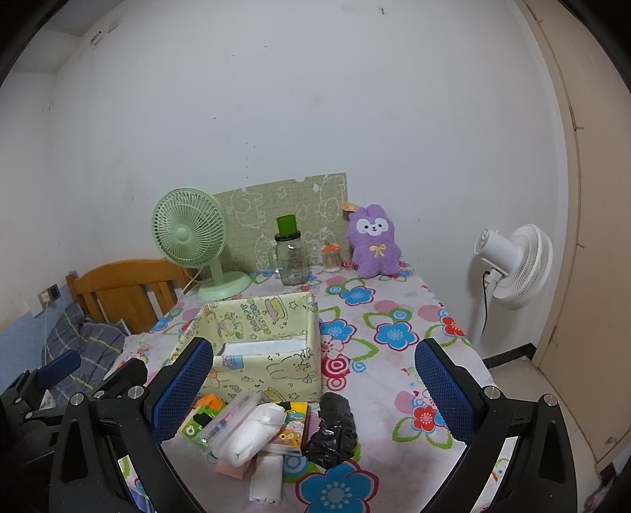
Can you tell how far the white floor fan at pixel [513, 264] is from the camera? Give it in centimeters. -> around 56.7cm
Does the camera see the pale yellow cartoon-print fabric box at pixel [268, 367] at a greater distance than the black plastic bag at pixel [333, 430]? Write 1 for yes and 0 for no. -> 1
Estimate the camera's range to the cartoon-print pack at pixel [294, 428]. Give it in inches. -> around 9.2in
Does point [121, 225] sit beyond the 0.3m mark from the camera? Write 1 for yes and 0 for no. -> 1
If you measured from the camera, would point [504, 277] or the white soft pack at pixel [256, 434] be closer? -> the white soft pack at pixel [256, 434]
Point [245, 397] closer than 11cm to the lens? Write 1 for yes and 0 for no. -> 0
